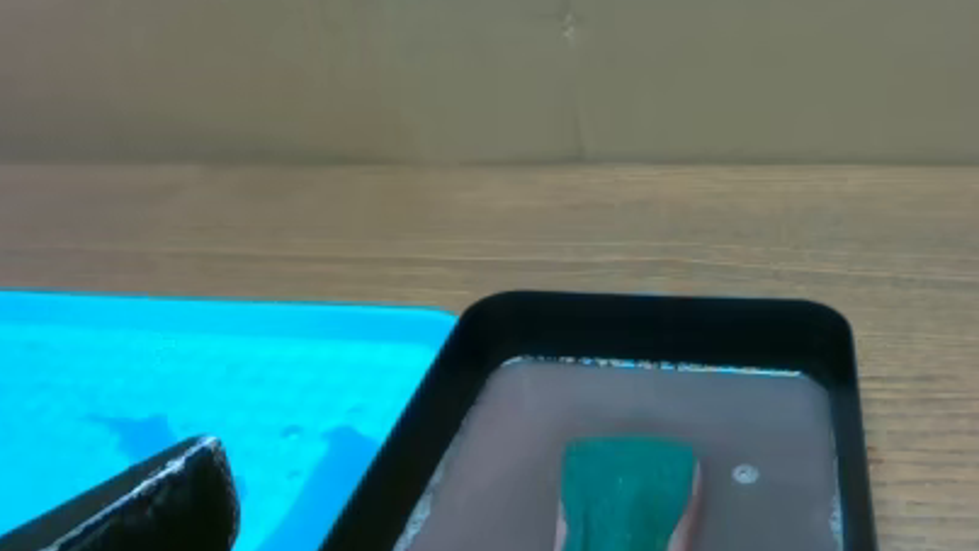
fingers to the narrow black plastic tray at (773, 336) forward along the tool axis (millimetres) ... 246
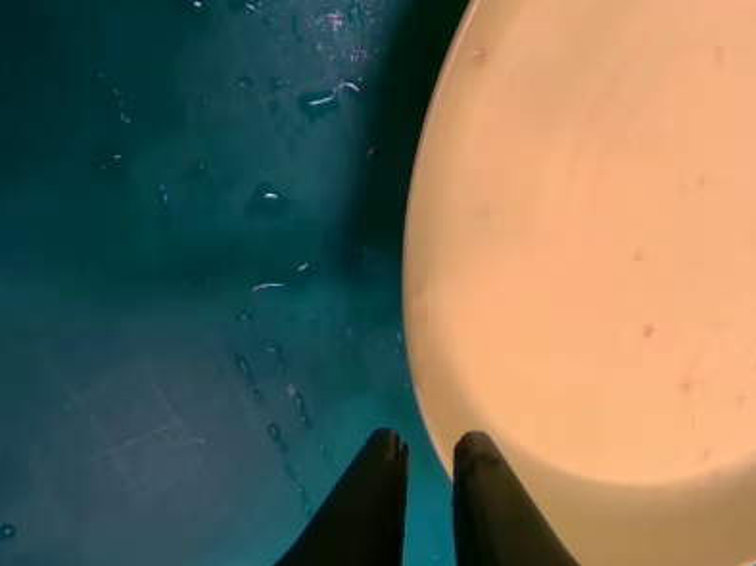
fingers to the plate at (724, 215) forward along the tool axis (millimetres) ... 62
